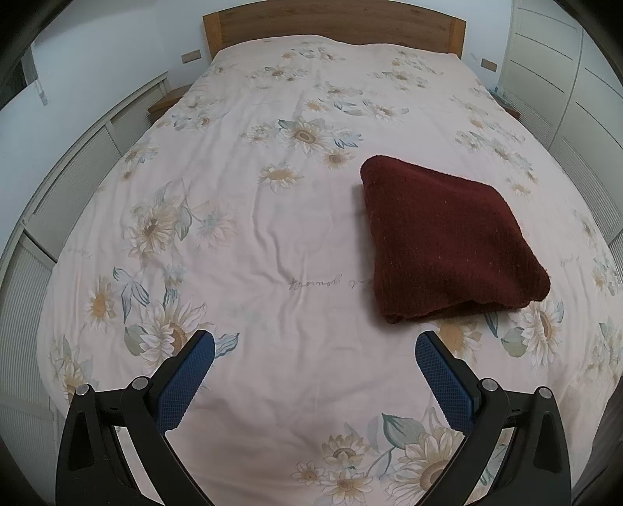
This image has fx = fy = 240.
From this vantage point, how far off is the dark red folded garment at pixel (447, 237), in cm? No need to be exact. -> The distance between the lens and the dark red folded garment at pixel (447, 237) is 25 centimeters.
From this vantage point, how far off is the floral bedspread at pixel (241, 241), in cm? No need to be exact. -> The distance between the lens and the floral bedspread at pixel (241, 241) is 34 centimeters.
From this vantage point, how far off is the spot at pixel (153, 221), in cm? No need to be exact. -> The distance between the lens and the spot at pixel (153, 221) is 37 centimeters.
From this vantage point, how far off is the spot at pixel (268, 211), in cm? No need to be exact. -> The distance between the lens and the spot at pixel (268, 211) is 37 centimeters.
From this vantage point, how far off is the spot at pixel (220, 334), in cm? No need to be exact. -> The distance between the lens and the spot at pixel (220, 334) is 27 centimeters.
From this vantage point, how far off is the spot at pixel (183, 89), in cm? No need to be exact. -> The distance between the lens and the spot at pixel (183, 89) is 128 centimeters.
